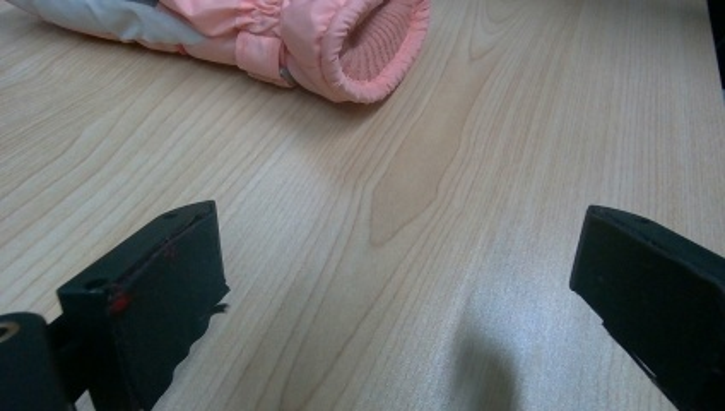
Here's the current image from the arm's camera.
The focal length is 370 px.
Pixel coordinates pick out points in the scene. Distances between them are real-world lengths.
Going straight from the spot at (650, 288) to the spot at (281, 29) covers 5.6 in.
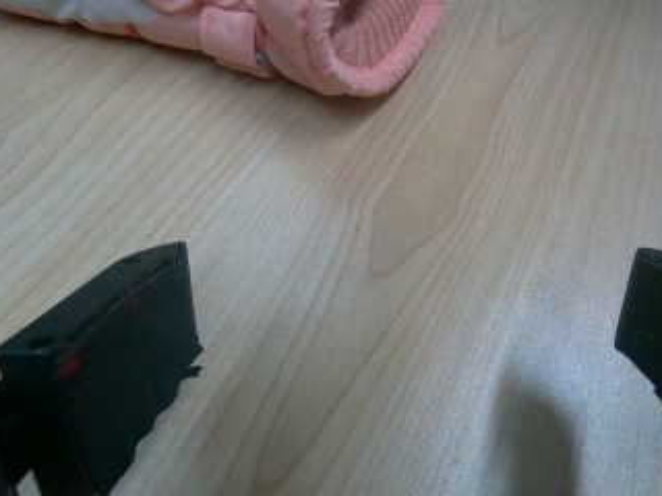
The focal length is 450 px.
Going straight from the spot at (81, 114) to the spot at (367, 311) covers 4.8 in.
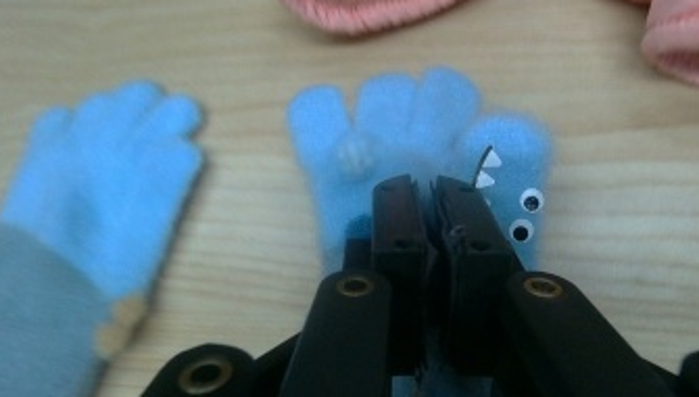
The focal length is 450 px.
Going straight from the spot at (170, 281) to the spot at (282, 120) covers 2.8 in.
